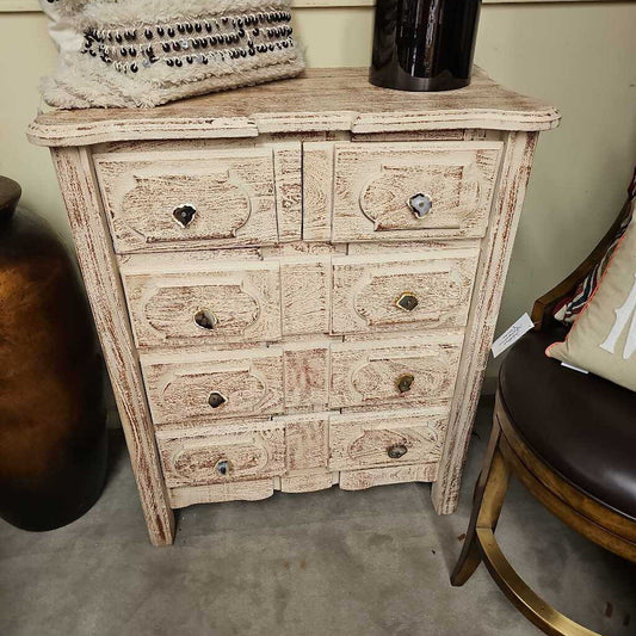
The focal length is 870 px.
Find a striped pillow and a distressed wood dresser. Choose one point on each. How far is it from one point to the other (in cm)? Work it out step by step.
Striped pillow: pixel (593, 277), depth ≈ 146.5 cm
Distressed wood dresser: pixel (297, 277), depth ≈ 139.0 cm
Offset in the image plane ≈ 49.5 cm
Depth offset = 146.5 - 139.0 = 7.5 cm
Distance = √(offset in the image plane² + depth offset²) = √(49.5² + 7.5²) = 50.1 cm
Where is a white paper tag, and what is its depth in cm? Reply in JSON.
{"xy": [512, 334], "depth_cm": 150.2}
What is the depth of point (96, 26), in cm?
129.9
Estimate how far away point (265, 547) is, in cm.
170.8
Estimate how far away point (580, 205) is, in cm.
184.4
